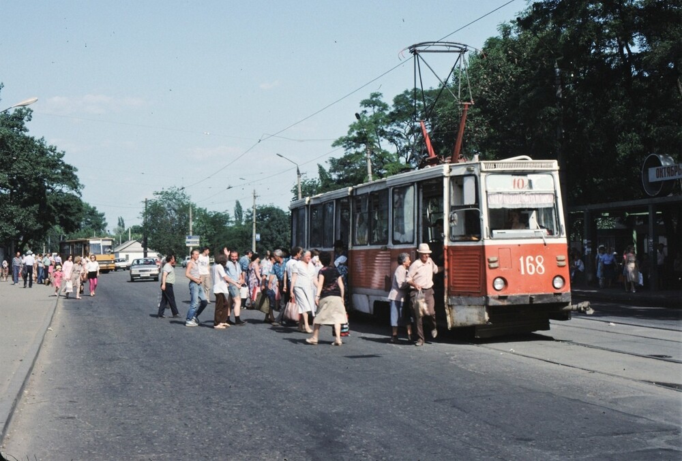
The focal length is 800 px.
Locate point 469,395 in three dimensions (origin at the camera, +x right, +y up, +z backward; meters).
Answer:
(1.40, -1.81, -8.71)

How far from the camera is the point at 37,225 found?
2469 inches

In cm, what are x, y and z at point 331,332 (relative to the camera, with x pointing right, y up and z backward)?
(-19, -211, -1652)

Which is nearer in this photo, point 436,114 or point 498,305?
point 498,305

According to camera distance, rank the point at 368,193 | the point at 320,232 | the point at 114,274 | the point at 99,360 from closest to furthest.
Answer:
the point at 99,360
the point at 368,193
the point at 320,232
the point at 114,274

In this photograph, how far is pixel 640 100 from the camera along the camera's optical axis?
1145 inches

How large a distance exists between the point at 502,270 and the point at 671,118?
60.3 feet

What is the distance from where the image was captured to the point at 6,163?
55500 mm

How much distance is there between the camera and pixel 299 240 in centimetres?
2312

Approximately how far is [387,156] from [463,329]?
1963 inches

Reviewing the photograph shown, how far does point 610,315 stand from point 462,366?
33.1 ft

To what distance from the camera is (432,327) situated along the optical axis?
45.6ft

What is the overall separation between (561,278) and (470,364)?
3.47 metres

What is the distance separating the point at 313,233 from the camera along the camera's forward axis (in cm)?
2175

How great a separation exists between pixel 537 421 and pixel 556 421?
174 mm

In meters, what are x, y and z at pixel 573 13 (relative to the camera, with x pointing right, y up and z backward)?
(7.84, 7.35, -26.98)

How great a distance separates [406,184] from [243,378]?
6.64 metres

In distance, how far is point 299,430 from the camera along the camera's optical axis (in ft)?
23.5

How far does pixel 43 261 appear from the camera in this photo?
4556 cm

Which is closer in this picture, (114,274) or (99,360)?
(99,360)

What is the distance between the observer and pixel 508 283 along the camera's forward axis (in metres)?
13.5

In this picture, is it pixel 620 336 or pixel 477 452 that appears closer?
pixel 477 452

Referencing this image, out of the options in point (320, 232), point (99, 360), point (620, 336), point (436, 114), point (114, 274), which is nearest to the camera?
point (99, 360)
